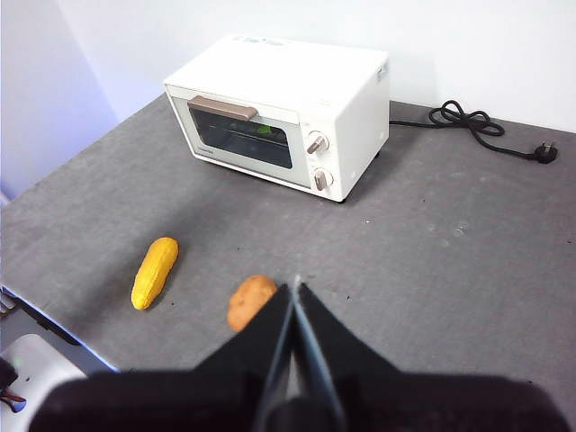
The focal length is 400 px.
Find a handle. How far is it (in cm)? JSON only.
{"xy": [199, 103], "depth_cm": 71.6}
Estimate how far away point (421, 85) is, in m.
0.881
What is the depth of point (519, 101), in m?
0.796
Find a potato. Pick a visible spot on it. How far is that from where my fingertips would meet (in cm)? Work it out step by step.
Where the fingertips would meet: at (294, 292), depth ~ 13.4 cm
Potato: at (255, 292), depth ~ 57.7 cm
Forward = object depth - fingertip depth = 57.7 - 13.4 = 44.3 cm
Right of the fingertips ~ -5.7 cm
Down from the fingertips ~ 8.4 cm
Straight-line distance = sqrt(forward**2 + right**2 + down**2) = sqrt(44.3**2 + (-5.7)**2 + 8.4**2) = 45.4 cm
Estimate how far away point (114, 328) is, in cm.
63.3
